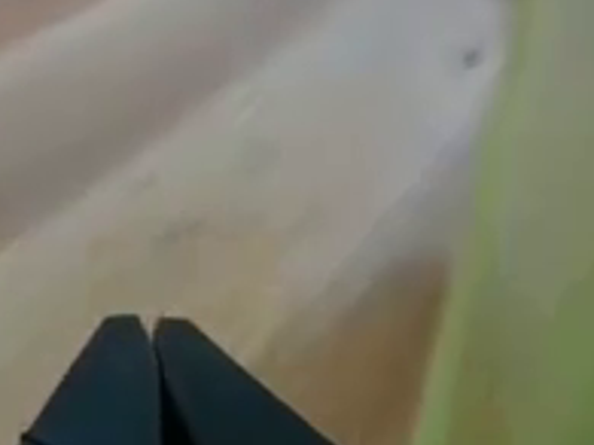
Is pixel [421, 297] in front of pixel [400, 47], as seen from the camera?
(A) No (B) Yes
B
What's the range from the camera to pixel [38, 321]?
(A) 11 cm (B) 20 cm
B
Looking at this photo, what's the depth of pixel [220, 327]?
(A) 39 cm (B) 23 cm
B
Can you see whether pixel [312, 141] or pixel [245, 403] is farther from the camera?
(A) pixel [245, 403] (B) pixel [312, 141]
B
